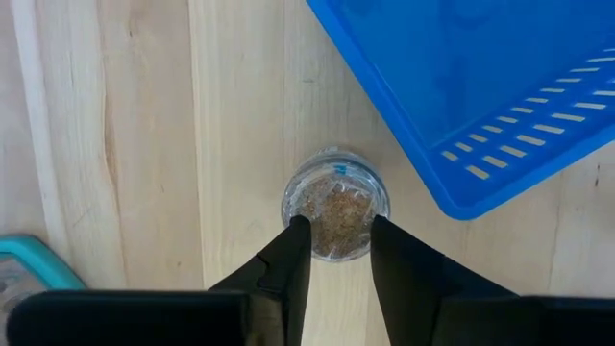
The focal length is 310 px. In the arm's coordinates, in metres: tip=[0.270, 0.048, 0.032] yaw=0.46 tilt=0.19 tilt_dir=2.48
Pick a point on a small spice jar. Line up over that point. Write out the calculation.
Small spice jar: pixel (336, 191)
Going straight down, the gripper lands at: (339, 230)
Offset right in the image ≈ -0.001 m
Offset up in the image ≈ 0.016 m
Image right, in the arm's axes = (cos(yaw), sin(yaw)) = (cos(0.46), sin(0.46)) = (0.896, 0.444)
Image up, in the arm's axes = (-sin(yaw), cos(yaw)) = (-0.444, 0.896)
Move = offset right * image right + offset up * image up = -0.001 * (0.896, 0.444) + 0.016 * (-0.444, 0.896) = (-0.008, 0.014) m
Target = tip + move = (0.270, 0.048) + (-0.008, 0.014) = (0.262, 0.062) m
Length of the move = sqrt((-0.008)^2 + 0.014^2) = 0.016 m
Lined up already (within 0.02 m)? 0.016 < 0.02, so yes
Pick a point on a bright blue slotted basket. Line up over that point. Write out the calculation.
Bright blue slotted basket: pixel (485, 72)
Going straight down, the gripper lands at: (339, 230)
Offset right in the image ≈ 0.064 m
Offset up in the image ≈ 0.059 m
Image right, in the arm's axes = (cos(yaw), sin(yaw)) = (cos(0.46), sin(0.46)) = (0.896, 0.444)
Image up, in the arm's axes = (-sin(yaw), cos(yaw)) = (-0.444, 0.896)
Move = offset right * image right + offset up * image up = 0.064 * (0.896, 0.444) + 0.059 * (-0.444, 0.896) = (0.031, 0.081) m
Target = tip + move = (0.270, 0.048) + (0.031, 0.081) = (0.301, 0.129) m
Length of the move = sqrt(0.031^2 + 0.081^2) = 0.087 m
Lined up already (within 0.02 m)? 0.087 >= 0.02, so no
